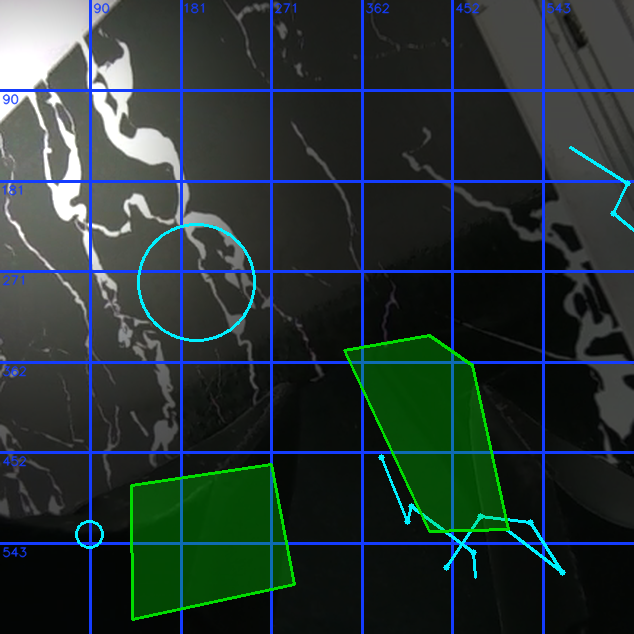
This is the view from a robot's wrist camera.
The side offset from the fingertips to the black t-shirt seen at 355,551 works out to 9 millimeters to the left.
